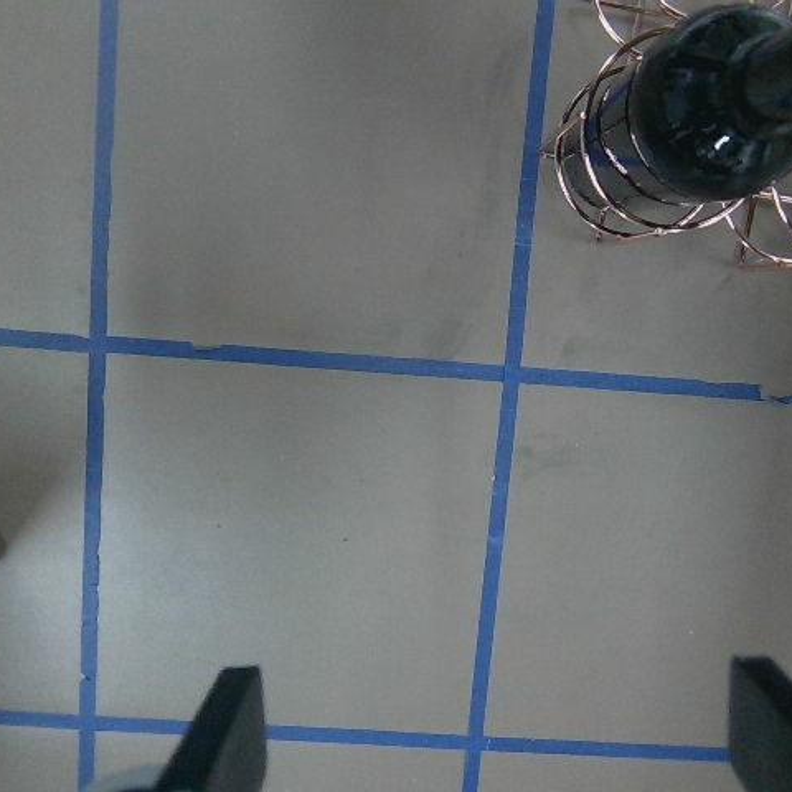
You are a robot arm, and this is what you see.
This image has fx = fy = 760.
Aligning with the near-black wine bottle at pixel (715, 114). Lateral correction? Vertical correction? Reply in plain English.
About 8 cm right and 14 cm up.

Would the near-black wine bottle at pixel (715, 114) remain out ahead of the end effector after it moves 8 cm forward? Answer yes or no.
yes

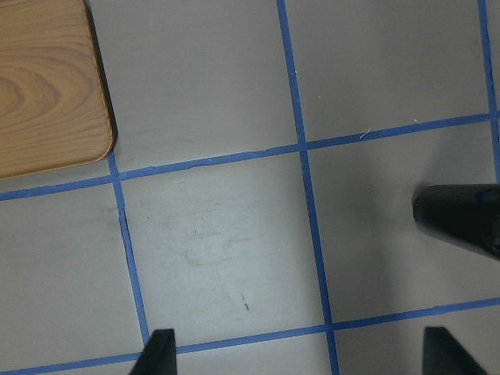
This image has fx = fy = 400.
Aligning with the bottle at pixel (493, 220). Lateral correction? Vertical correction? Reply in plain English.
About 18 cm right and 1 cm up.

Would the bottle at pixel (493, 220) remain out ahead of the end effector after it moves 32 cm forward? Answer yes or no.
no

